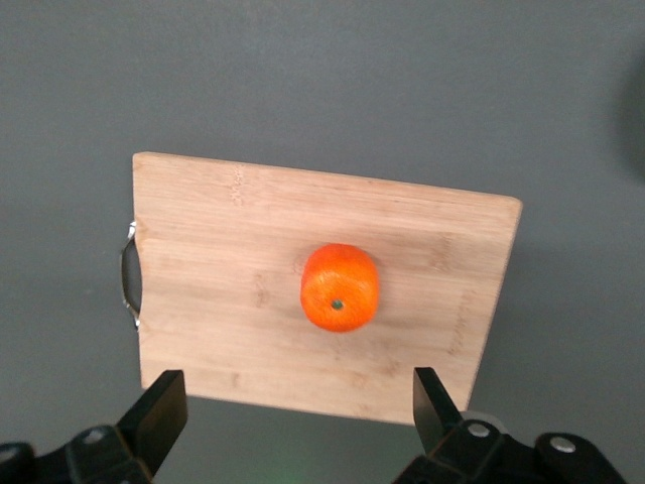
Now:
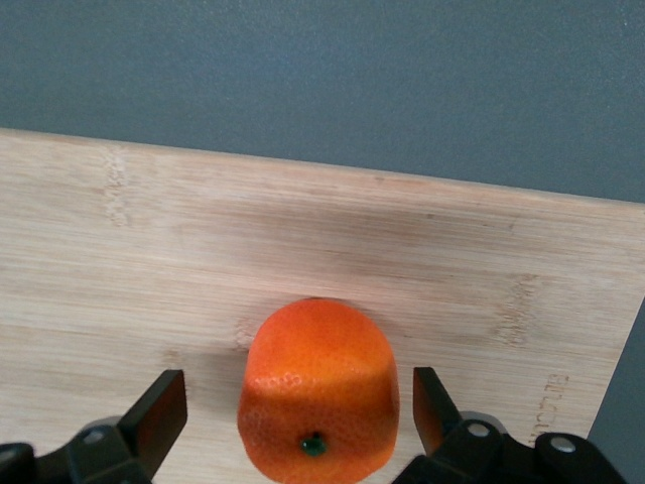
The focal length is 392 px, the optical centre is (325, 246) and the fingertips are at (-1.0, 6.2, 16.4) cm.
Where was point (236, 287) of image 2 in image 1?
[295, 238]
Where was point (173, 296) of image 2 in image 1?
[262, 243]
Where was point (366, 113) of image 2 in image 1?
[364, 148]
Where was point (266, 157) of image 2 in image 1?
[314, 171]
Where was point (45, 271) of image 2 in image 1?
[196, 229]
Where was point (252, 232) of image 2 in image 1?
[305, 209]
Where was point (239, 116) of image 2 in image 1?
[299, 150]
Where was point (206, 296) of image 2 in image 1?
[279, 243]
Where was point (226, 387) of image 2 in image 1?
[286, 296]
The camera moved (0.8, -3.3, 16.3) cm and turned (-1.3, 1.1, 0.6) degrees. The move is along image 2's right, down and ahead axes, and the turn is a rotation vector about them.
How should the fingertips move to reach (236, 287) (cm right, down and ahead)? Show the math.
Same point in image 1: (295, 238)
Lens distortion: small
With the camera's turn undone = (295, 238) rotated by (1.3, -1.1, -0.6) degrees = (287, 229)
Disparity in y = 229 - 287 = -58 px
Pixels from centre = 229 - 246 = -17 px
Depth = (focal length × move down - pixels from centre × move ahead) / disparity = (392 × (-3.3) - (-17) × 16.3) / (-58) = (-1293.6 - (-277.1)) / (-58) = -1016.5 / (-58) = 17.5 cm
Right of the camera = (x - centre x) × depth / focal length = (236 - 325) × 17.5 / 392 = -4.0 cm
Down from the camera = (y - centre y) × depth / focal length = (287 - 246) × 17.5 / 392 = 1.8 cm
Offset = (right, down, depth) - fingertips = (-4.0, 1.8, 17.5) - (-1.0, 6.2, 16.4) = (-3.0, -4.4, 1.1) cm
Is that point where the fingertips would close? no
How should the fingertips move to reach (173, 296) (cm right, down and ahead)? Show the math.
Same point in image 1: (262, 243)
Lens distortion: small
With the camera's turn undone = (262, 243) rotated by (1.3, -1.1, -0.6) degrees = (254, 235)
Disparity in x = 254 - 173 = 81 px
Pixels from centre = 254 - 325 = -71 px
Depth = (focal length × move right - pixels from centre × move ahead) / disparity = (392 × 0.8 - (-71) × 16.3) / 81 = (313.6 - (-1157.3)) / 81 = 1470.9 / 81 = 18.2 cm
Right of the camera = (x - centre x) × depth / focal length = (173 - 325) × 18.2 / 392 = -7.1 cm
Down from the camera = (y - centre y) × depth / focal length = (296 - 246) × 18.2 / 392 = 2.3 cm
Offset = (right, down, depth) - fingertips = (-7.1, 2.3, 18.2) - (-1.0, 6.2, 16.4) = (-6.1, -3.9, 1.8) cm
Is that point where the fingertips would close? no
